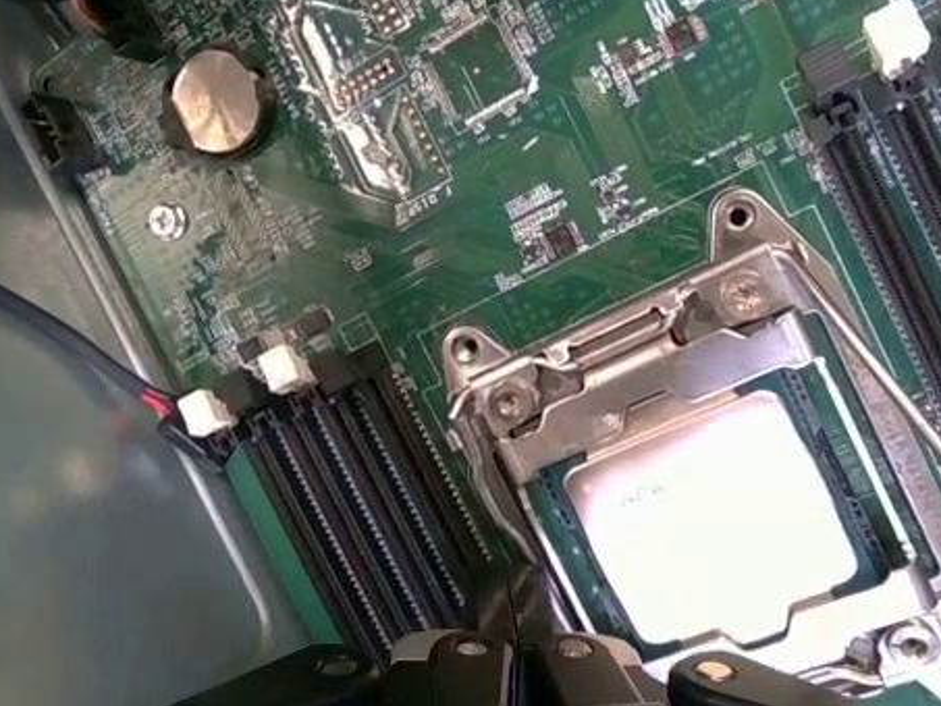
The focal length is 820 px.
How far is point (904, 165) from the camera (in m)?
0.13
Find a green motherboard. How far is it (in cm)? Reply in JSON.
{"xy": [609, 148], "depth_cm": 14.8}
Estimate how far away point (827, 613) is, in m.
0.15
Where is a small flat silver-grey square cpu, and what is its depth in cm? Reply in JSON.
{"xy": [717, 520], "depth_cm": 14.8}
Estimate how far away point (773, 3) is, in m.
0.14
